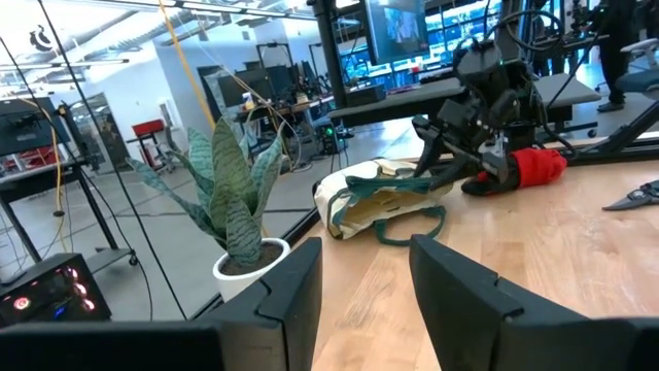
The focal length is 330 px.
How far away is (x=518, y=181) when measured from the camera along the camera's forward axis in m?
0.57

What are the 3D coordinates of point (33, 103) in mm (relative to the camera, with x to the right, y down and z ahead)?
(-2082, -593, 2299)

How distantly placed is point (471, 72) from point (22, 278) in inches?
99.07

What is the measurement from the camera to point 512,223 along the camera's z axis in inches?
18.90

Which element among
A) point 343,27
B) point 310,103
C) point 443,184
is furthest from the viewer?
point 310,103

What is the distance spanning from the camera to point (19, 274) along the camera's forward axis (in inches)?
76.37

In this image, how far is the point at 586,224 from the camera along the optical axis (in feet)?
1.42

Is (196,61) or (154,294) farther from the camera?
(196,61)

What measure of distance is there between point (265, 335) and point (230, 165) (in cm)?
28.6

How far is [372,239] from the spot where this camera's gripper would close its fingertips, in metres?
0.43

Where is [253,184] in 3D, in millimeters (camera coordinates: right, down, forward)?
(-84, -4, 357)

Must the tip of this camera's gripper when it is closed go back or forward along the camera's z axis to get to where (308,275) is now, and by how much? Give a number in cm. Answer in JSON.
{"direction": "back", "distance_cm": 3.1}

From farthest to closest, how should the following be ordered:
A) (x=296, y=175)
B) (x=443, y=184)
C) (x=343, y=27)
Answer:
(x=296, y=175) > (x=343, y=27) > (x=443, y=184)

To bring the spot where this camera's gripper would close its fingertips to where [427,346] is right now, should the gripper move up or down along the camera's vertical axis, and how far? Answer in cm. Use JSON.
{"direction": "down", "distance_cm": 12.8}

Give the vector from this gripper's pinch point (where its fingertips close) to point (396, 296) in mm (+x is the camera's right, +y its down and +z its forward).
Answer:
(65, 106, 278)

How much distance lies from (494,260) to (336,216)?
0.23 m

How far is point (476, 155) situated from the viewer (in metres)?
0.52

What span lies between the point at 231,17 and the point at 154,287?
4.71 meters

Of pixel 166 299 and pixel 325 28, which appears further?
pixel 166 299

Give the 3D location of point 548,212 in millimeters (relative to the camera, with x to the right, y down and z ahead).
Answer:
(314, 35, 481)

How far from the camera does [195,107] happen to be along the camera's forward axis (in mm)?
5682

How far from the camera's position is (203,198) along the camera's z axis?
1.192ft

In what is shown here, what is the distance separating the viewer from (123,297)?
234.0cm

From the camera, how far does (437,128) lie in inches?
22.11

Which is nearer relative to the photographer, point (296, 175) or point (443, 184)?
point (443, 184)

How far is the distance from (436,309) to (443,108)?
1.567 ft

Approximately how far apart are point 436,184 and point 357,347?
297 mm
